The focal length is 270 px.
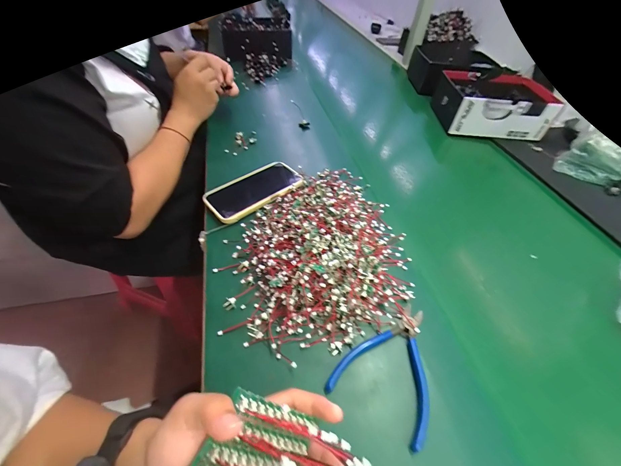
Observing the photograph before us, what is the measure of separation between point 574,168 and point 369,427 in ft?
2.336

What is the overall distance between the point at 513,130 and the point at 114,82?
884 mm

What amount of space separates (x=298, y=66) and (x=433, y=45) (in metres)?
0.558

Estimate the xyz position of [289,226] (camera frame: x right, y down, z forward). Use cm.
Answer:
(-3.1, -1.0, 39.1)

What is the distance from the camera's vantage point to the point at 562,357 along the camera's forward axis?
70.0 centimetres

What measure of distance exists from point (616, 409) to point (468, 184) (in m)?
0.645

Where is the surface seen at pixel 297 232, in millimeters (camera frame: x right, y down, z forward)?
(-18, 0, 371)

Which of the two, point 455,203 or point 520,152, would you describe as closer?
point 520,152

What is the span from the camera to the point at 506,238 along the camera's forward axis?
2.459 ft

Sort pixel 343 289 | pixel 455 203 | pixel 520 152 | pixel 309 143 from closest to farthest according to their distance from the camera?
pixel 343 289, pixel 520 152, pixel 455 203, pixel 309 143

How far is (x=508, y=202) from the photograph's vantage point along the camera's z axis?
0.733 m

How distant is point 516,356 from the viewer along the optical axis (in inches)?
28.53

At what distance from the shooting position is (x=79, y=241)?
2.157 feet

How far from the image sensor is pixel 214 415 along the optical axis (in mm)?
174

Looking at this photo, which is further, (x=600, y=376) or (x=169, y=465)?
(x=600, y=376)

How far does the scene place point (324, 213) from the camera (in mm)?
392

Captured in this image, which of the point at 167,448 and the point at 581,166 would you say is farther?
the point at 581,166

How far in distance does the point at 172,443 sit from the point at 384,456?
21.8cm

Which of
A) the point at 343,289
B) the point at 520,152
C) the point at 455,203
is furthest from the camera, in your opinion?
the point at 455,203

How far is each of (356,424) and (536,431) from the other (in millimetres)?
749

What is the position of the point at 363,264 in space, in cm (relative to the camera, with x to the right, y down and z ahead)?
(6.9, 4.2, 35.3)

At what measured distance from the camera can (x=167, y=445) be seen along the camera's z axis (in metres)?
0.189

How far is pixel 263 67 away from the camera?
2.791 ft
